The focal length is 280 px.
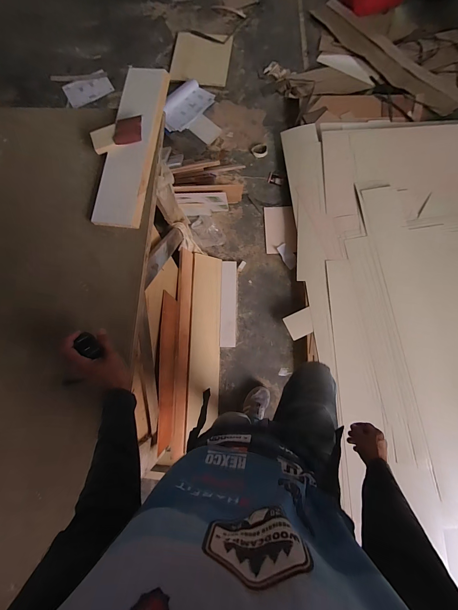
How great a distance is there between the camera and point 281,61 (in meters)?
1.698

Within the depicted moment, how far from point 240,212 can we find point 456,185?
3.612 ft

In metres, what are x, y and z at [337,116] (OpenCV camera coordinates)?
(0.605, -1.052, 1.539)

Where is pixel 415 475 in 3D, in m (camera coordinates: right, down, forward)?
(0.758, 0.695, 1.122)

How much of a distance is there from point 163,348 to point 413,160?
156.4 cm

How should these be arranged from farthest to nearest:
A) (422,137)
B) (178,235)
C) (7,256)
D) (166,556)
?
(422,137), (178,235), (7,256), (166,556)

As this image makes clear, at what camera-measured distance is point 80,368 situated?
510 millimetres

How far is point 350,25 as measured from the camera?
5.651ft

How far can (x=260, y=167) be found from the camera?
1.576 m

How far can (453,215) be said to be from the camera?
1.377 m

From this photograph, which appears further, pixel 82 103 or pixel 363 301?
pixel 82 103

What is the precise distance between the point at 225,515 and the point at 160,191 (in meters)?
0.814

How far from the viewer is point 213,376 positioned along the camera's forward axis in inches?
53.07

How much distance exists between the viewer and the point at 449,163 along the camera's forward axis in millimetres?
1427

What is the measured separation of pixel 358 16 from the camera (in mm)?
1723

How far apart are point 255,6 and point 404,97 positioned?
112.4 centimetres

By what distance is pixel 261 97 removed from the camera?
5.398 feet

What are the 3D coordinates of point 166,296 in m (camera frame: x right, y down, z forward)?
(-0.251, -0.035, 1.113)

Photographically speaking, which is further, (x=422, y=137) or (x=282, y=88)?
(x=282, y=88)

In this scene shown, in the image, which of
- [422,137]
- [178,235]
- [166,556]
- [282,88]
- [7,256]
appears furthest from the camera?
[282,88]

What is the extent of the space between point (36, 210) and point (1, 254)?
14.7 cm

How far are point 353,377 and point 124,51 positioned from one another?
233.0 cm

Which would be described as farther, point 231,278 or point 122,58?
point 122,58
